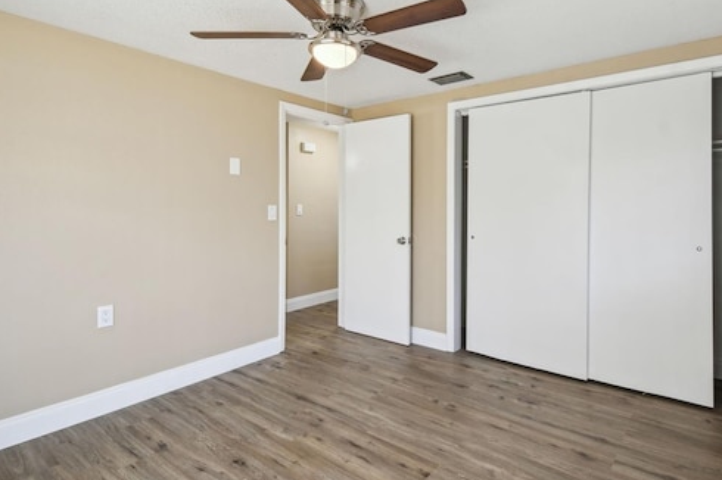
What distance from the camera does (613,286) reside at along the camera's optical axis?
8.70ft

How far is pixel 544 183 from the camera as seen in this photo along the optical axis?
2.91 meters

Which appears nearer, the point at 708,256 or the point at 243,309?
the point at 708,256

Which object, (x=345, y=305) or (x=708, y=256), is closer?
(x=708, y=256)

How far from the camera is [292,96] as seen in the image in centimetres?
357

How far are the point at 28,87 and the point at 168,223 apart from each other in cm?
106

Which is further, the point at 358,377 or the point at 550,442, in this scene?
the point at 358,377

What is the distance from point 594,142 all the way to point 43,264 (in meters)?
3.57

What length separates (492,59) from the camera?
2626 millimetres

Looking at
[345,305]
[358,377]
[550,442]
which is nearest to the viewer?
[550,442]

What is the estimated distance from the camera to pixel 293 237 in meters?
5.02

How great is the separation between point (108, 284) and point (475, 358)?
2.76 m

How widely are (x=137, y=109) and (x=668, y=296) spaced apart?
3704 mm

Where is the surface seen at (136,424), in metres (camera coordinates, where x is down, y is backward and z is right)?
(1.09, -2.55, -1.31)

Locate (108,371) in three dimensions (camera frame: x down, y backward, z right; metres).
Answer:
(0.82, -2.69, -1.57)

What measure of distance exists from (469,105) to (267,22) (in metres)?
1.82

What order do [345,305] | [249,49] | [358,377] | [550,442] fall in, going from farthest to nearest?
[345,305]
[358,377]
[249,49]
[550,442]

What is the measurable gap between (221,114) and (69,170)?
3.51ft

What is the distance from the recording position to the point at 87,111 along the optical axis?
2.50 metres

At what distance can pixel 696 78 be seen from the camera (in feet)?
7.35

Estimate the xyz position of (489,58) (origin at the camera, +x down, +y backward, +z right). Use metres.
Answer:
(-1.27, -2.60, 0.90)

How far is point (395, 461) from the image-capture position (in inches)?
81.7

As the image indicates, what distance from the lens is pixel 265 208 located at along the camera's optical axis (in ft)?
11.4
